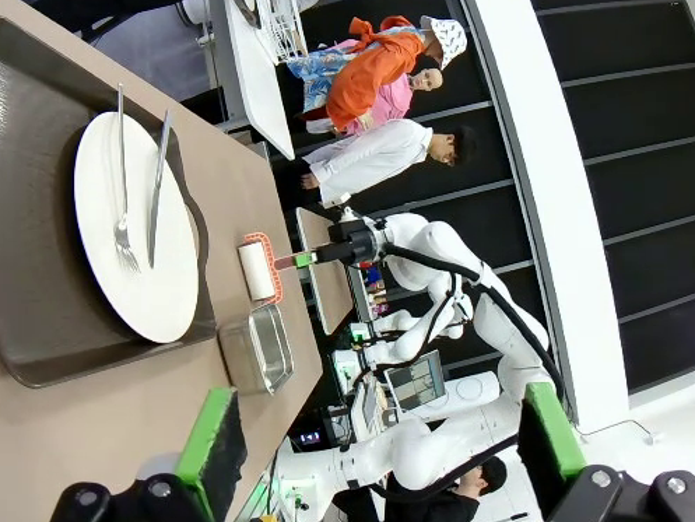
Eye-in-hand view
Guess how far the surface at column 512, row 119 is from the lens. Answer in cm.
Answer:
442.8 cm
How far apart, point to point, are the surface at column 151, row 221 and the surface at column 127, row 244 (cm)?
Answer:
7.3 cm
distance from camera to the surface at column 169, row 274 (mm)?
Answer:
575 mm
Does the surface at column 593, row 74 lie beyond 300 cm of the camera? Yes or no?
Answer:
Yes
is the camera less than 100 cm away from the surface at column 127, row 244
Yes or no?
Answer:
Yes
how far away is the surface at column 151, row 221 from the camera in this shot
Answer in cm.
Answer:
56.1 cm
